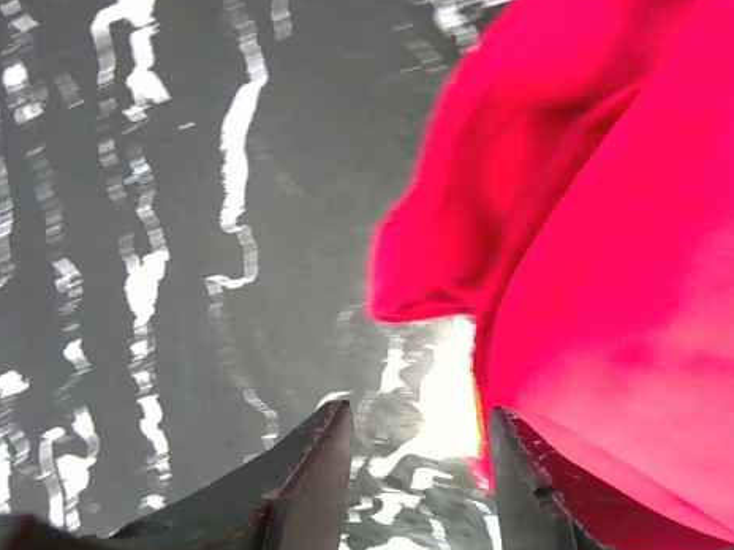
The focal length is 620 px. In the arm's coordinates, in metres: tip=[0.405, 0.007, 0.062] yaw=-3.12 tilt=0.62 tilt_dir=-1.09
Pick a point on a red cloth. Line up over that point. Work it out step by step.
Red cloth: pixel (575, 229)
Going straight down, the gripper lands at: (469, 357)
Offset right in the picture: about 0.030 m
Offset up in the picture: about 0.042 m
Picture right, in the arm's axes = (cos(yaw), sin(yaw)) = (cos(-3.12), sin(-3.12)) = (-1.000, -0.022)
Picture up, in the arm's axes = (-sin(yaw), cos(yaw)) = (0.022, -1.000)
Move = offset right * picture right + offset up * picture up = 0.030 * (-1.000, -0.022) + 0.042 * (0.022, -1.000) = (-0.029, -0.043) m
Goal = tip + move = (0.405, 0.007) + (-0.029, -0.043) = (0.376, -0.036) m
Length of the move = sqrt((-0.029)^2 + (-0.043)^2) = 0.052 m
Lined up to begin with (within 0.02 m)? 0.052 >= 0.02, so no
